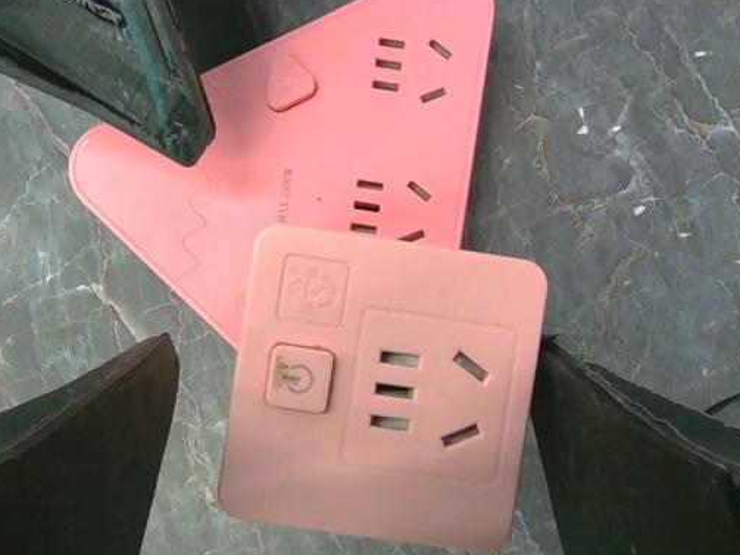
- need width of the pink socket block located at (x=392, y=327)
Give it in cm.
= 5.8
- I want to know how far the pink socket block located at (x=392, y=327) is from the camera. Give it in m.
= 0.125
